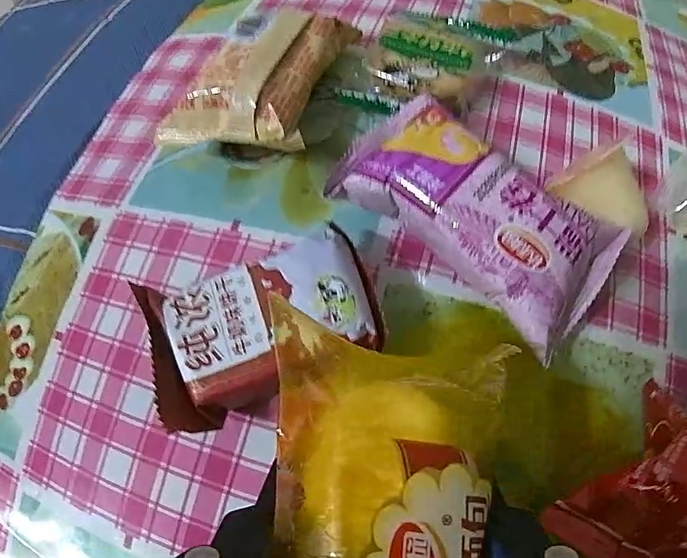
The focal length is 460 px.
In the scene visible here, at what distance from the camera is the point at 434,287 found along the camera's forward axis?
167 millimetres

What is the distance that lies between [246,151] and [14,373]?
0.473ft

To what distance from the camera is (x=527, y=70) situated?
21.5cm

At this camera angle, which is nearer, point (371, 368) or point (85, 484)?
point (371, 368)

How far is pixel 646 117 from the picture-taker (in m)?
0.202

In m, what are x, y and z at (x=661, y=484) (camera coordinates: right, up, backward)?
(0.086, -0.052, -0.093)

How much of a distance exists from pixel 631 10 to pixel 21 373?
42.6cm

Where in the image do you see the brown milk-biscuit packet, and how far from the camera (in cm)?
(258, 332), 13.9 cm

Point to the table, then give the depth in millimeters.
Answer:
(94, 461), 147 millimeters

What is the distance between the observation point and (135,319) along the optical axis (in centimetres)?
17.0

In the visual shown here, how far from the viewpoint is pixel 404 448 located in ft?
0.254

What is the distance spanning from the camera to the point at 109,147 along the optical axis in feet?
0.696

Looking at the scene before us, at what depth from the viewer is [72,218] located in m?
0.194

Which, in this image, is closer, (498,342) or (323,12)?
(498,342)

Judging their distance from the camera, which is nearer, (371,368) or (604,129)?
(371,368)

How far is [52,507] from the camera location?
0.140 meters

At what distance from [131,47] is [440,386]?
0.287 m

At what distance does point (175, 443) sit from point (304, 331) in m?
0.090

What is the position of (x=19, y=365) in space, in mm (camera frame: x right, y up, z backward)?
(-146, -31, -166)

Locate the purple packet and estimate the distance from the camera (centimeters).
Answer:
(498, 235), 13.7 centimeters

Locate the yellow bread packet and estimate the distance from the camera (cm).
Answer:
[378, 529], 7.0 cm
